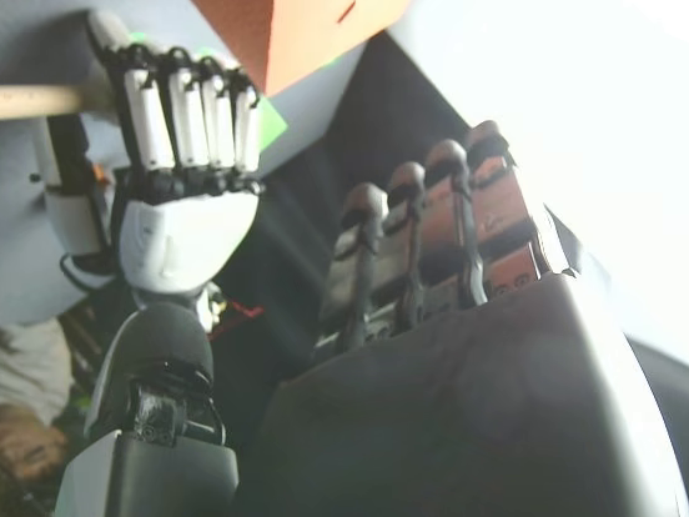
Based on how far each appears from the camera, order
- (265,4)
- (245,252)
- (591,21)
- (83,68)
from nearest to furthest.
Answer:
1. (265,4)
2. (83,68)
3. (591,21)
4. (245,252)

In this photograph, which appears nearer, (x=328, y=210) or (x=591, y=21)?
(x=591, y=21)

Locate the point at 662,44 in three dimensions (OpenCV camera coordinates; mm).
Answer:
(374, -253, 462)

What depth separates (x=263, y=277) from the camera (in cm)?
88.9

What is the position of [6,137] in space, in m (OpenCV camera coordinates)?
(-0.226, -0.081, 0.289)

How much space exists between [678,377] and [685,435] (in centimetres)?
10.1

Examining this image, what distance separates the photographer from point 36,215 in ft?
1.316

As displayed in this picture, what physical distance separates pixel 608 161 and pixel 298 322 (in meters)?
0.638

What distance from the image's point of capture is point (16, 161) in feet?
1.034

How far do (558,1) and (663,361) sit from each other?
62.0cm

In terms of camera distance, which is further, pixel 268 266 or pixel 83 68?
pixel 268 266

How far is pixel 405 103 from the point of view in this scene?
2.477 feet

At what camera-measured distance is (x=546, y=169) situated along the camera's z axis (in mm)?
634

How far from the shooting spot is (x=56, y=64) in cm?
26.2

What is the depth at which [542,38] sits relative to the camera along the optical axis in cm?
53.3

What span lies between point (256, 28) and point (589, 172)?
579 millimetres

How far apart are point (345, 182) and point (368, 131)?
14.2 cm

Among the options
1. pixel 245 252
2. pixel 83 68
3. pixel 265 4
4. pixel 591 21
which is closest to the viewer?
pixel 265 4

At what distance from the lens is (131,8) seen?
0.265m

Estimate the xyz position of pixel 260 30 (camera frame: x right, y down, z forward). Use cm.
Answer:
(-3.6, -9.9, 18.4)

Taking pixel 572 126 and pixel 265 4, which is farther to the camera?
pixel 572 126

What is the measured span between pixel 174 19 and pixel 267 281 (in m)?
0.630

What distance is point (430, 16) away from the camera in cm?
60.8
